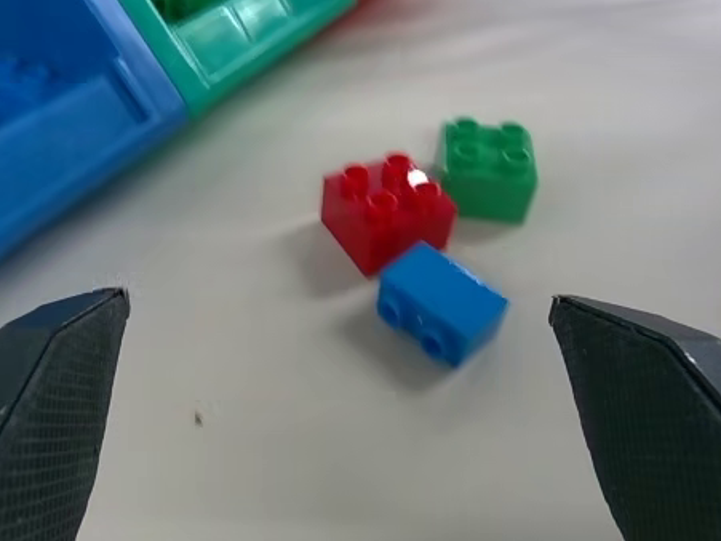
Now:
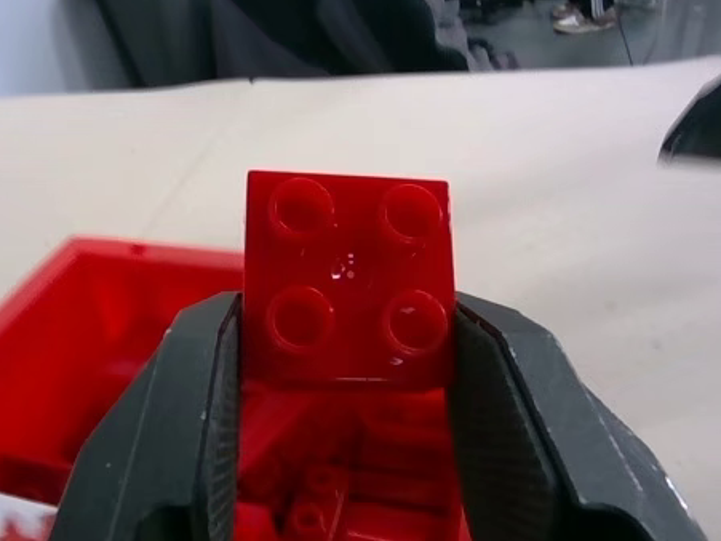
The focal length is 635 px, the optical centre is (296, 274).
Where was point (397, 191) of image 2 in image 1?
moved
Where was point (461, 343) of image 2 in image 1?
on the gripper
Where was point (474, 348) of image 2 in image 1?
on the gripper
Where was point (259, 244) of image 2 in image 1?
moved
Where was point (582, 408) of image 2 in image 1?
on the gripper
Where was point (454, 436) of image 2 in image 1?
on the gripper
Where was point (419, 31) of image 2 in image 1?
out of view
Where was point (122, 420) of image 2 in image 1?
on the gripper
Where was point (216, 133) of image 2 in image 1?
out of view
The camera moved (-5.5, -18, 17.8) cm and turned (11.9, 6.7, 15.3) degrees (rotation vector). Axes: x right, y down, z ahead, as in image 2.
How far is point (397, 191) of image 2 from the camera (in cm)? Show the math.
In image 1: it moved, so can't triangulate
Estimated depth ≈ 9.9 cm
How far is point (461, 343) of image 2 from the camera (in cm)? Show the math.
In image 1: it moves with the camera, so can't triangulate
Estimated depth ≈ 9.1 cm
